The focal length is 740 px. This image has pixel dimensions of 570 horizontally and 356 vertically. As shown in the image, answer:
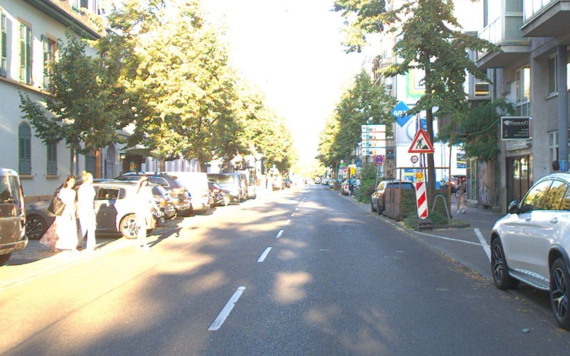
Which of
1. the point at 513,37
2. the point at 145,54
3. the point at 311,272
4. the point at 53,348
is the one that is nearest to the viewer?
the point at 53,348

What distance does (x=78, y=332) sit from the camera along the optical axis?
777cm

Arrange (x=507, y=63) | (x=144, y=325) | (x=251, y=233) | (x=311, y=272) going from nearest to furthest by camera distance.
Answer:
(x=144, y=325) < (x=311, y=272) < (x=251, y=233) < (x=507, y=63)

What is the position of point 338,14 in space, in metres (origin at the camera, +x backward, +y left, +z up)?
(-24.37, -1.78, 5.19)

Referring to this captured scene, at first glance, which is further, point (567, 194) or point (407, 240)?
point (407, 240)

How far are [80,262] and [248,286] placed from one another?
5.77m

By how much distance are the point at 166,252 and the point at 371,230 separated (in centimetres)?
827

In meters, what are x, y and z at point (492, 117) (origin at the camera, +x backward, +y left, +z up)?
(-29.32, -8.42, 2.35)

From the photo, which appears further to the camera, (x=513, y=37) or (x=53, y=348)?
(x=513, y=37)

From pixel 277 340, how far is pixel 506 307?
134 inches

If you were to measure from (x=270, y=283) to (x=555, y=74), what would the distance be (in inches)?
719

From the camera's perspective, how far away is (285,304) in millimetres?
8885

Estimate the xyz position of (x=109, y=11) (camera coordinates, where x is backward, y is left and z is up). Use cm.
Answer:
(-3564, 835, 757)

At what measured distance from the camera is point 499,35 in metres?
26.1

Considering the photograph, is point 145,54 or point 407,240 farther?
point 145,54

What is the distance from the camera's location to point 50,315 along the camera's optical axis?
8991mm

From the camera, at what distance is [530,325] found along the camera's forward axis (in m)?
7.80

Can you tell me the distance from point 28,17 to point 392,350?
28946mm

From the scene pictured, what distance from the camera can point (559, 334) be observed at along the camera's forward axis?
7265 mm

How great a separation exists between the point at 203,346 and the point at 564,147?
18.8 m

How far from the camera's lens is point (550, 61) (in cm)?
2539

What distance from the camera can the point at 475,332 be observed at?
7.49 meters

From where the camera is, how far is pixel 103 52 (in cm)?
3623
